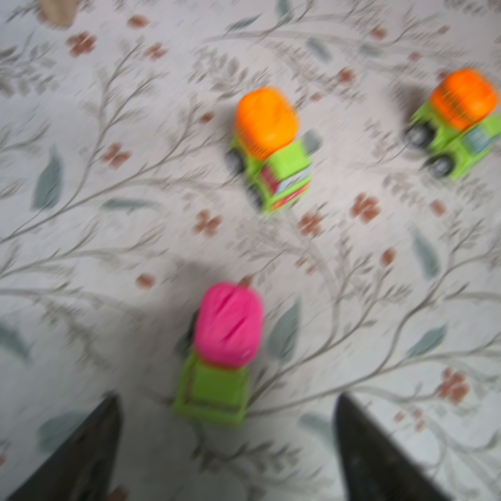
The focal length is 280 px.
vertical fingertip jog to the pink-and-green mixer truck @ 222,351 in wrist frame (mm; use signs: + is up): 13
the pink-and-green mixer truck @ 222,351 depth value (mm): 101
